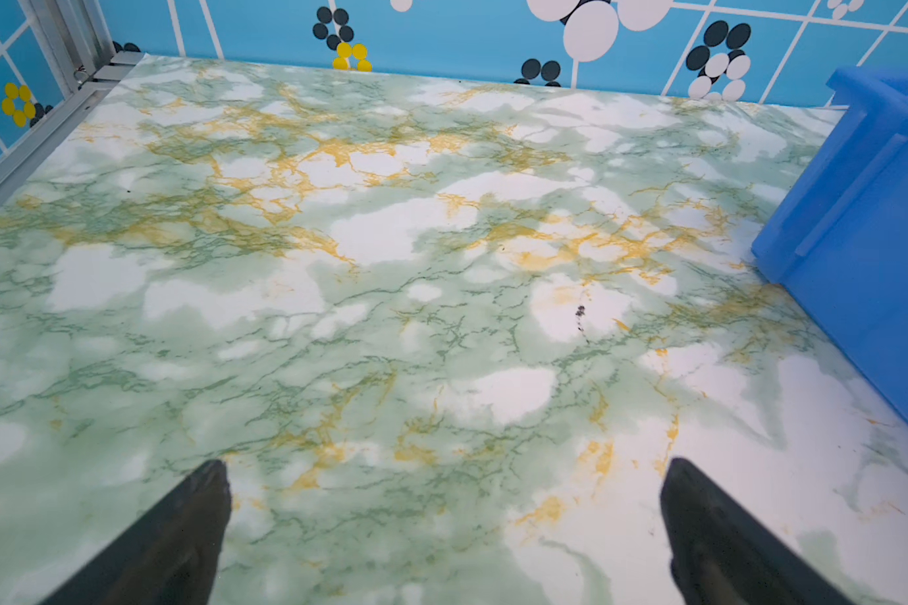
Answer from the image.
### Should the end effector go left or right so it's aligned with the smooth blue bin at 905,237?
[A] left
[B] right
[B]

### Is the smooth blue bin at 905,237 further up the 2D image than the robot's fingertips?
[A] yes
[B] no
[A]

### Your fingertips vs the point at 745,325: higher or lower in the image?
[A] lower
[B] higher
[A]

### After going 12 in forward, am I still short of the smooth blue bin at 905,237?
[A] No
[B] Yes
[A]

